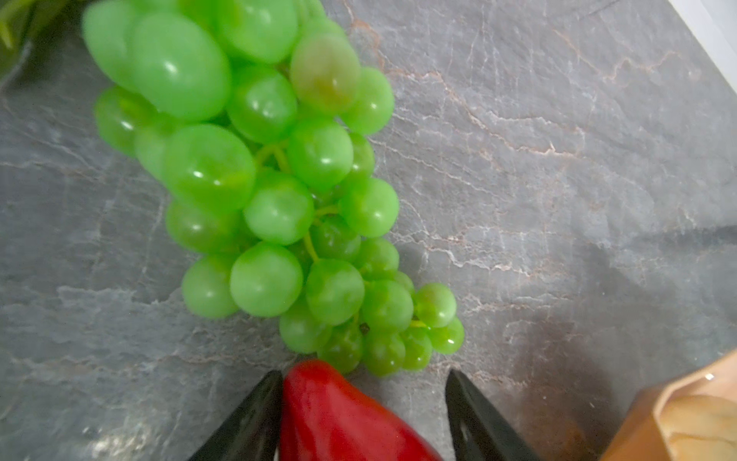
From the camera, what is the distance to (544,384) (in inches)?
6.19

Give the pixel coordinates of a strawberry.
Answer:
(335, 415)

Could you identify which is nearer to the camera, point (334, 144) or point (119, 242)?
point (334, 144)

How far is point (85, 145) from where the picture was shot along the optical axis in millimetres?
90

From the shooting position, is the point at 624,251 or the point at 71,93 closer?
the point at 71,93

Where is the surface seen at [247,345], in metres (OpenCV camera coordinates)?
(-0.047, 0.041, 0.102)

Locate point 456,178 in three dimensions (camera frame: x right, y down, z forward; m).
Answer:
(0.052, -0.030, 0.149)

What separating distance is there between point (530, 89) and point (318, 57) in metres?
0.18

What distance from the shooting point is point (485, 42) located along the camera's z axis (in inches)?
6.71

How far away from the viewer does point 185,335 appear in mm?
95

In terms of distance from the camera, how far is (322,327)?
0.08m

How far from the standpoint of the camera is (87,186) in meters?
0.09

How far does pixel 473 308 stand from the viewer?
0.472 feet

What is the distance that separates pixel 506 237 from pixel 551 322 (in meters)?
0.06

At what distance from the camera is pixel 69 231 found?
0.283 ft

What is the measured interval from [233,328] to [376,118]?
3.54 inches

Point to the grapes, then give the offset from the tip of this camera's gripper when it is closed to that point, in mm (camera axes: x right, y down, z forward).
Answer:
[271, 191], offset (-23, -61, -30)

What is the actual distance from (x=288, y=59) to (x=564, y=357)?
213mm

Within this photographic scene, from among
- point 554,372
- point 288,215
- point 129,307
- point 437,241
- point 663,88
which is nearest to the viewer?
point 288,215
